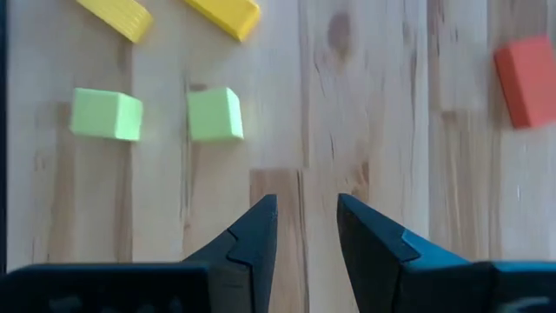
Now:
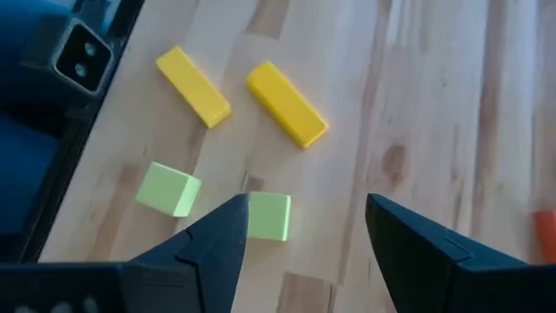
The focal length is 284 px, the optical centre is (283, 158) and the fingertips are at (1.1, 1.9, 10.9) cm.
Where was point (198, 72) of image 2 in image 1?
out of view
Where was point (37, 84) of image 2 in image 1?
out of view
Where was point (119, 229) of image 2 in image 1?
[75, 170]
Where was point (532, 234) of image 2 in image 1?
[492, 75]
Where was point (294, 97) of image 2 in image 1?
out of view
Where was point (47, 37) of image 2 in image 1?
out of view
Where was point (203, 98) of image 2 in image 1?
[117, 10]
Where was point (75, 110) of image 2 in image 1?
out of view
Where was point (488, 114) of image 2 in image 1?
out of view
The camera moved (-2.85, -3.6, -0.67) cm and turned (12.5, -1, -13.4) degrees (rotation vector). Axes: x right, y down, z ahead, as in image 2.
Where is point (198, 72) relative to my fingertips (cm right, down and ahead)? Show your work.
Same point in image 1: out of view, so can't triangulate
Depth by eye ≈ 22.8 cm
Right of the camera = (x − centre x) × depth / focal length = (198 − 283) × 22.8 / 284 = -6.8 cm
Down from the camera = (y − centre y) × depth / focal length = (72 − 158) × 22.8 / 284 = -6.9 cm
From the fingertips = (right, down, depth) − fingertips = (-6.8, -6.9, 22.8) − (1.1, 1.9, 10.9) = (-7.9, -8.8, 11.9) cm
Between the fingers? no
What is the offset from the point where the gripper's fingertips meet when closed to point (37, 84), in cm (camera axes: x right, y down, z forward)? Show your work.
Same point in image 1: out of view, so can't triangulate
Depth by eye ≈ 20.5 cm
Right of the camera ≈ -18.0 cm
Down from the camera ≈ -5.4 cm
From the fingertips = (right, down, depth) − fingertips = (-18.0, -5.4, 20.5) − (1.1, 1.9, 10.9) = (-19.1, -7.3, 9.6) cm
Between the fingers? no
